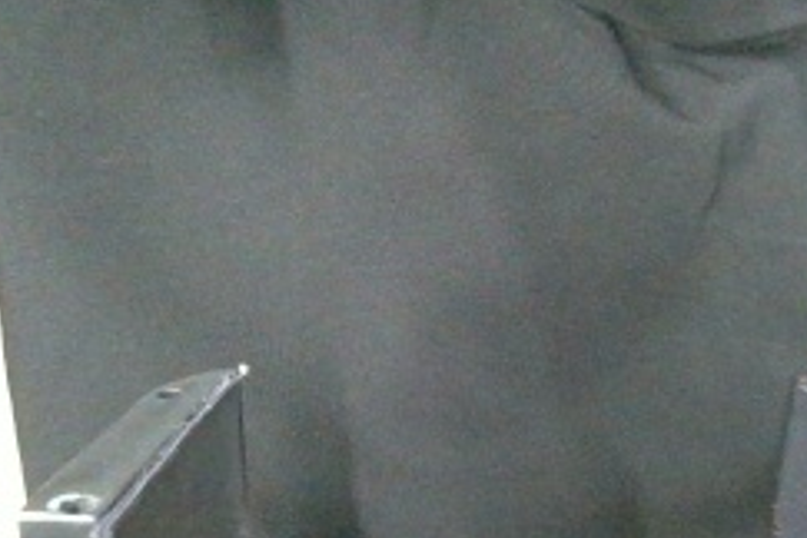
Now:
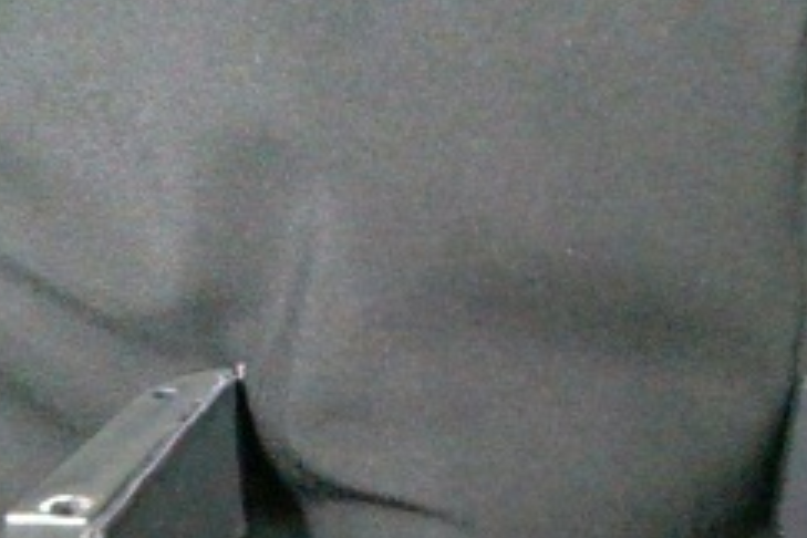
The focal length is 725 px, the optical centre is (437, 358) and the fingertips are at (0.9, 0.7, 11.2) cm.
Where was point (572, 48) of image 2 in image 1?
[582, 210]
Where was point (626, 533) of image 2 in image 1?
[594, 500]
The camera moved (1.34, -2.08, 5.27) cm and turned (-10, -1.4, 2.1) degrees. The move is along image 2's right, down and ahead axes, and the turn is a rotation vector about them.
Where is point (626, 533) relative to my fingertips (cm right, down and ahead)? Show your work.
Match in image 1: (594, 500)
Lens distortion: small
Corrected for the turn = (594, 500) rotated by (10, 1.4, -2.1) degrees = (612, 366)
Parallax in y = 366 - 533 = -167 px
Pixels from centre = 366 - 358 = 8 px
Depth = (focal length · move down - pixels from centre · move ahead) / parallax = (725 · (-2.08) - 8 · 5.27) / (-167) = (-1508 - 42.16) / (-167) = -1550.16 / (-167) = 9.3 cm
Right of the camera = (x - centre x) · depth / focal length = (626 - 437) · 9.3 / 725 = 2.4 cm
Down from the camera = (y - centre y) · depth / focal length = (533 - 358) · 9.3 / 725 = 2.2 cm
From the fingertips = (right, down, depth) - fingertips = (2.4, 2.2, 9.3) - (0.9, 0.7, 11.2) = (1.5, 1.5, -1.9) cm
If I closed now, would that point be between the fingertips? yes
